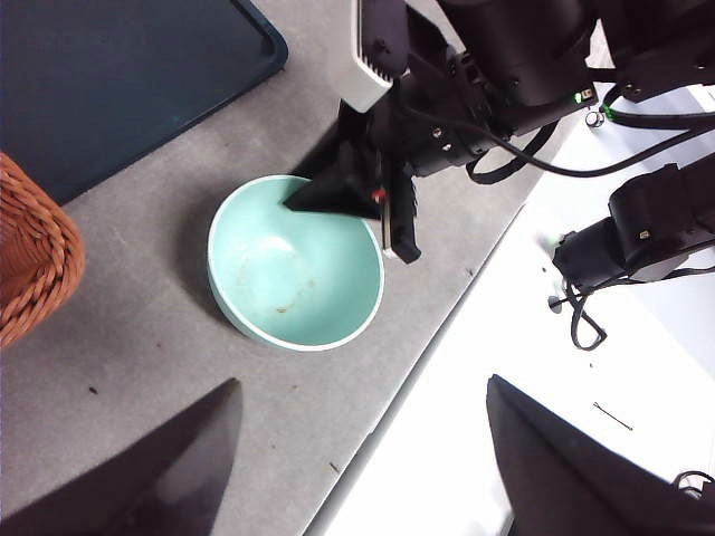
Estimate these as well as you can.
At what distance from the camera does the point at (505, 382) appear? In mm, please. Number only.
115
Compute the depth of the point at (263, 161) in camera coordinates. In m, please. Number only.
0.403
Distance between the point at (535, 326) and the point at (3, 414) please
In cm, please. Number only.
41.9
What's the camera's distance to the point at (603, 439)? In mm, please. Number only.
481
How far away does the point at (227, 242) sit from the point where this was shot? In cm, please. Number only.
33.9
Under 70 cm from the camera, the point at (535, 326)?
yes
